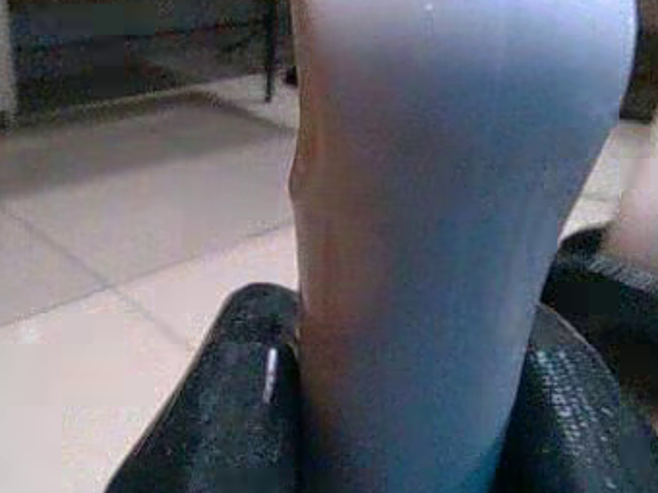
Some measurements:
Camera distance of the surface at (227, 468)? Use a full sentence.

From the lens, the surface at (227, 468) is about 6 cm away.

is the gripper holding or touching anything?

yeah, a smooth pale grey-blue object

In this image, is the point near (455, 176) over 10 cm away from the camera?

nope

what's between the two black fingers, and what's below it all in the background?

a smooth pale grey-blue object is between the black fingers, with a light tiled floor behind and below it.

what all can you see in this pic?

there's a smooth pale grey-blue object, two black gripper fingers, a light tiled floor, a thin dark leg and some dark stuff in the background, and a blurry pinkish shape at the right edge.

From the viewpoint of this shot, is the surface at (372, 468) under 10 cm away?

yep

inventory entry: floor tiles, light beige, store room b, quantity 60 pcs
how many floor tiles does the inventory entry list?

the entry lists 60 pcs of floor tiles.

